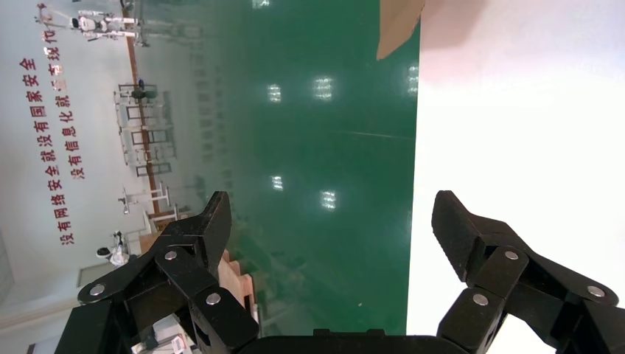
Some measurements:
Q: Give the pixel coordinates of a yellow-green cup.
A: Not in frame
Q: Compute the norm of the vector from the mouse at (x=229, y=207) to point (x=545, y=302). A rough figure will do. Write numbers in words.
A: Not found
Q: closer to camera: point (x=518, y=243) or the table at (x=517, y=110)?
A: Point (x=518, y=243)
